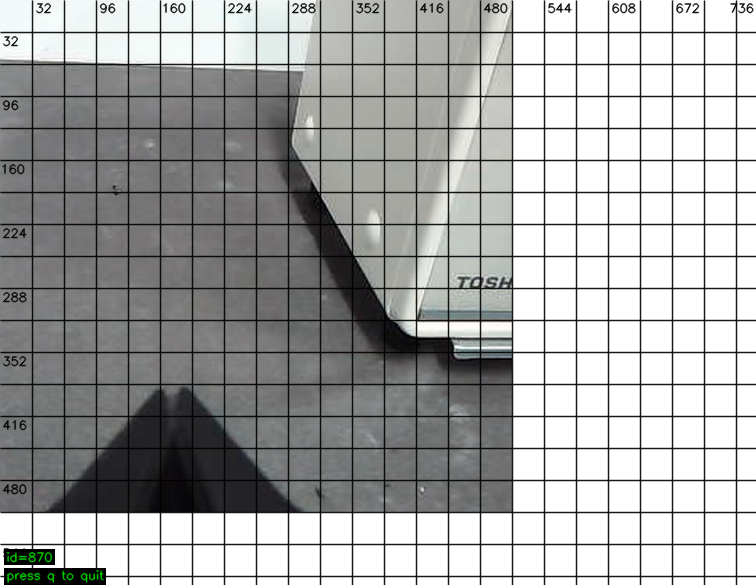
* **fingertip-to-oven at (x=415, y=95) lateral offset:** 101 millimeters to the right
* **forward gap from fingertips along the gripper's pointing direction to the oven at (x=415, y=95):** 198 millimeters
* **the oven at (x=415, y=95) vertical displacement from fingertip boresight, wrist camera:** 21 millimeters up
